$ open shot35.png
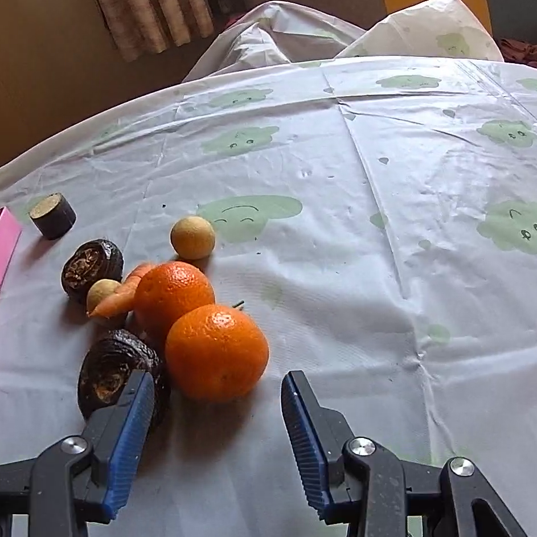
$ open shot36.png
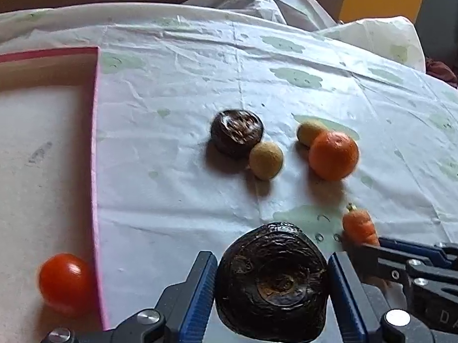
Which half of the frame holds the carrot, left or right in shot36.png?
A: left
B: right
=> B
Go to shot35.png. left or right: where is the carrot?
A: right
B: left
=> B
